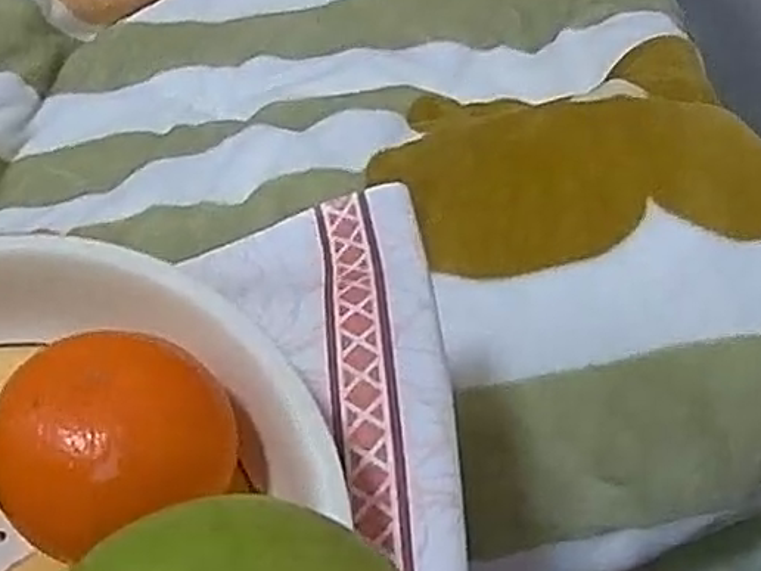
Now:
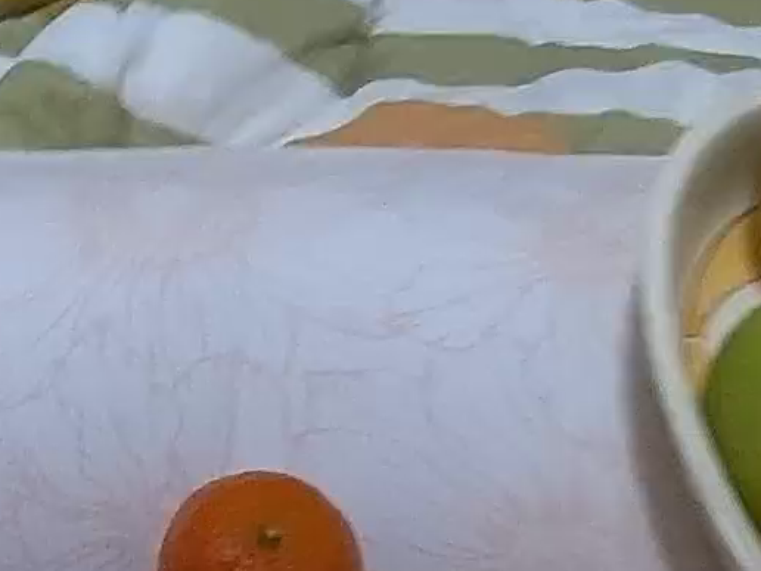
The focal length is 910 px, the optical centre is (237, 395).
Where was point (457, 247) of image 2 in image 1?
out of view
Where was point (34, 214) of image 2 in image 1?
out of view
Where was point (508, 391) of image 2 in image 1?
out of view
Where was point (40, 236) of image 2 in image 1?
out of view
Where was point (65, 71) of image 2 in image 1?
out of view
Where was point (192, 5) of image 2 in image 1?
out of view
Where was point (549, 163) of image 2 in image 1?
out of view
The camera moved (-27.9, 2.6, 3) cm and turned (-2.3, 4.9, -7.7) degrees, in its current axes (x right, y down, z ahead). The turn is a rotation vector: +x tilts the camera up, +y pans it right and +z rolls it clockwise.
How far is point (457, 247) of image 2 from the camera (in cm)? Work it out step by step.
Match in image 1: out of view, so can't triangulate
Depth by eye ≈ 22.4 cm
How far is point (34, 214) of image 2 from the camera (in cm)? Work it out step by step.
Match in image 1: out of view, so can't triangulate
Depth by eye ≈ 23.3 cm
